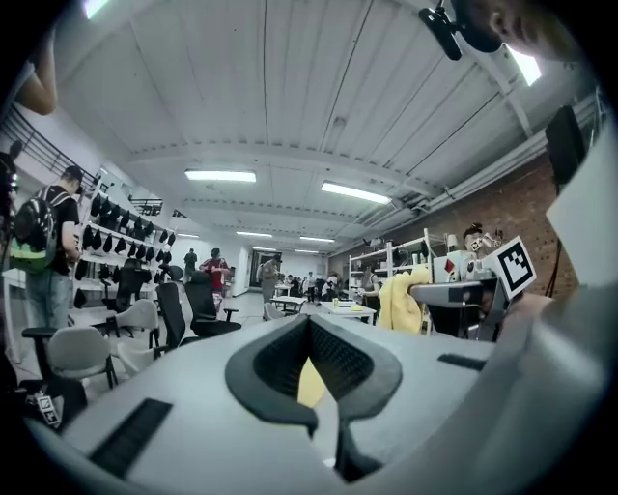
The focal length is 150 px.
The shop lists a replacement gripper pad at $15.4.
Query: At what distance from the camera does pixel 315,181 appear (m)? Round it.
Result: Around 2.6 m.
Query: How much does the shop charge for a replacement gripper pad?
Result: The replacement gripper pad costs $15.4.
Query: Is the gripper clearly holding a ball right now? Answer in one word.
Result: No
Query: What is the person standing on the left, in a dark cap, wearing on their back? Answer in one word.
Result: Backpack
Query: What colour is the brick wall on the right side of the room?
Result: The brick wall is brown.
